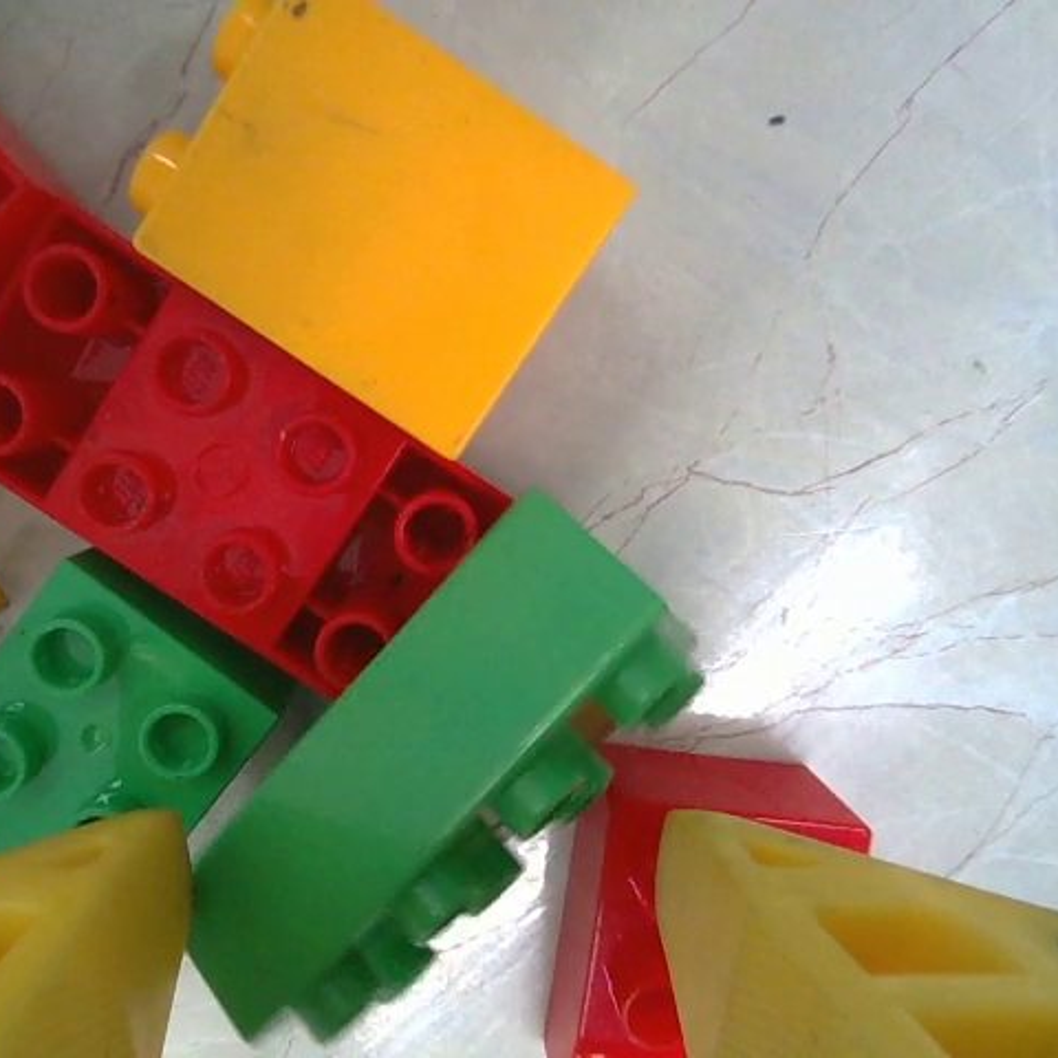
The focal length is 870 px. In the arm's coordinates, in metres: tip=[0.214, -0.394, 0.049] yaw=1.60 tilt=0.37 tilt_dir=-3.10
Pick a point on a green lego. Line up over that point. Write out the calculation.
Green lego: at (358, 849)
Spot straight below the gripper: (424, 859)
Error right in the image ≈ -0.007 m
Error up in the image ≈ 0.003 m
Image right, in the arm's axes = (cos(yaw), sin(yaw)) = (cos(1.60), sin(1.60)) = (-0.029, 1.000)
Image up, in the arm's axes = (-sin(yaw), cos(yaw)) = (-1.000, -0.029)
Move = error right · image right + error up · image up = -0.007 · (-0.029, 1.000) + 0.003 · (-1.000, -0.029) = (-0.003, -0.007) m
Goal = tip + move = (0.214, -0.394) + (-0.003, -0.007) = (0.211, -0.401) m
Distance to move = √((-0.003)² + (-0.007)²) = 0.008 m
Lined up before the move (within 0.02 m)? 0.008 < 0.02, so yes
